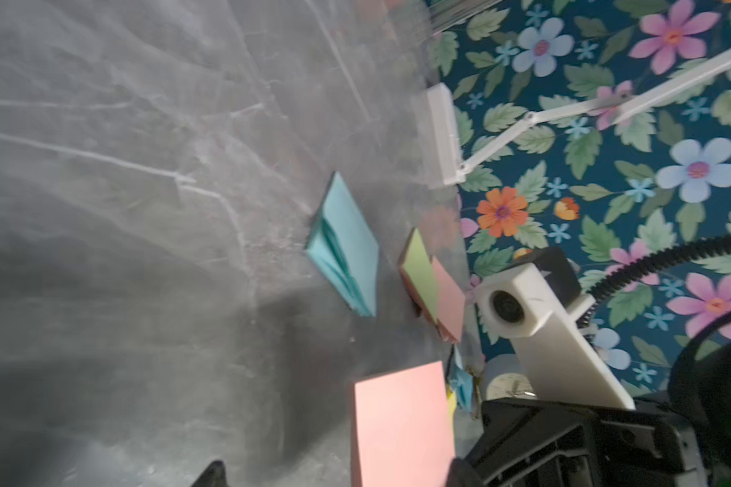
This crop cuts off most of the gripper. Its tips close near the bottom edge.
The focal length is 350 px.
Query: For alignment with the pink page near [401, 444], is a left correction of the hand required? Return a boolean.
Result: False
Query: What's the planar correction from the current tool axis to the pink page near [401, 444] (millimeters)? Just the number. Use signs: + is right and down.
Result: (22, 31)
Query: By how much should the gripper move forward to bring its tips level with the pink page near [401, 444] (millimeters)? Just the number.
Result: 34
